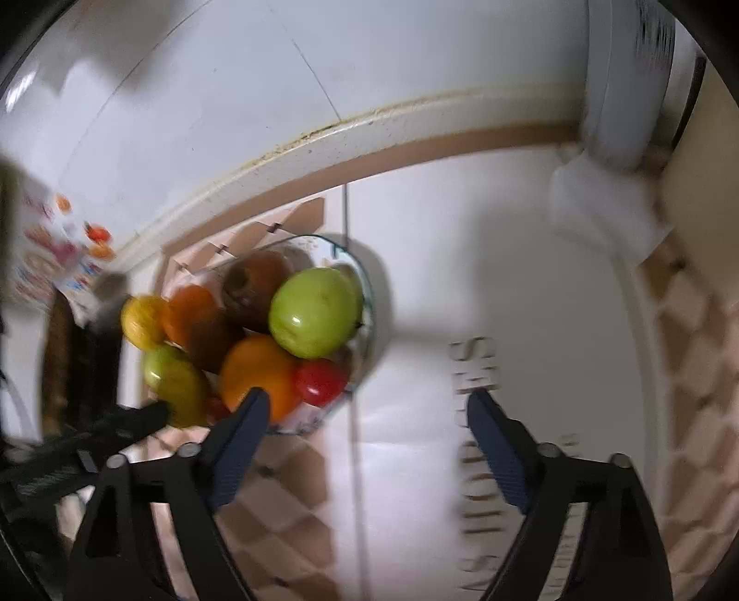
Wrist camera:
Input: If I drew a straight line from pixel [437, 499] to pixel [443, 406], how long would it be (centimeters)?
Output: 6.7 cm.
Input: Would you say pixel [443, 406] is behind pixel [523, 156], depth-wise, from the camera's view?
Output: No.
Input: Which is the more distant of pixel [240, 450] and pixel [437, 499]?
Output: Pixel [437, 499].
Input: depth of pixel [251, 225]
Use centimeters.
Output: 30.1 cm.
Input: Is pixel [222, 338] more than 9.9 cm from where the picture was taken?
Output: Yes.
Input: Could you work out the distance between pixel [599, 214] and pixel [251, 225] (centimeters)?
Output: 35.3 cm.
Input: Looking at this photo, what's the depth of pixel [599, 214] (centimeters)?
Output: 16.5 cm.
